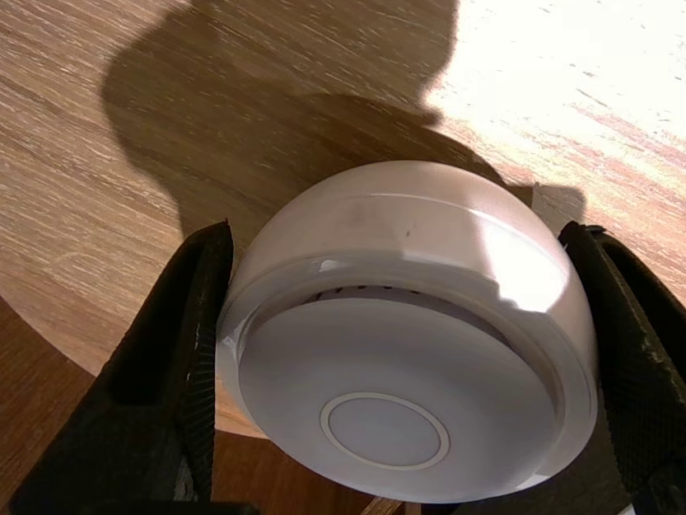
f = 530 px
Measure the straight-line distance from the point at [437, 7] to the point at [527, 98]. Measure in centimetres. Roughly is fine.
3 cm
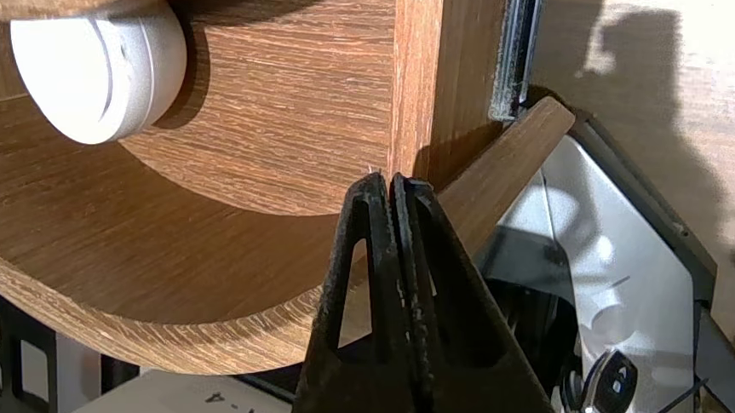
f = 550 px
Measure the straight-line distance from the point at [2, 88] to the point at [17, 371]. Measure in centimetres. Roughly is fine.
32 cm
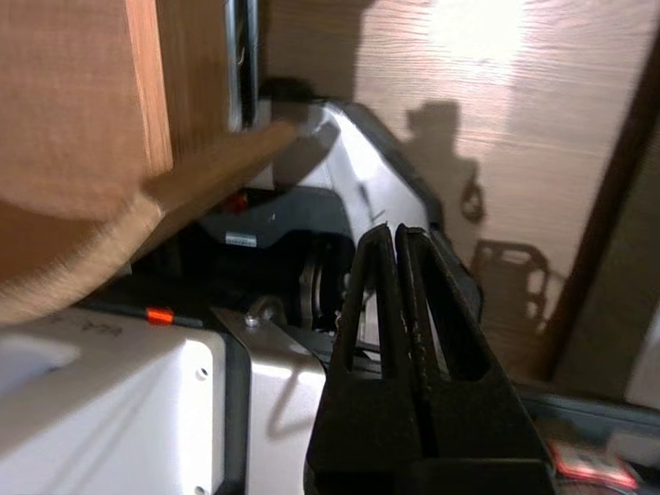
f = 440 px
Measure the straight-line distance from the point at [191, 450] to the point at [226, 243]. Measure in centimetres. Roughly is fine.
36 cm
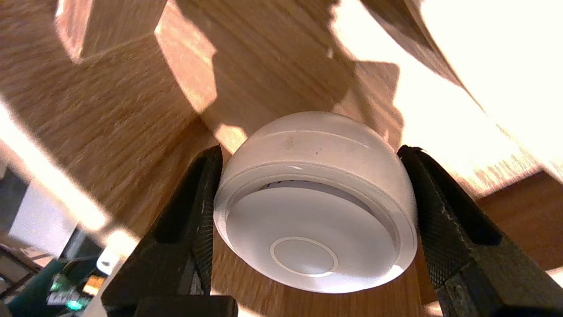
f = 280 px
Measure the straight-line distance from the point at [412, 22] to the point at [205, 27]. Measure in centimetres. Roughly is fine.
12 cm
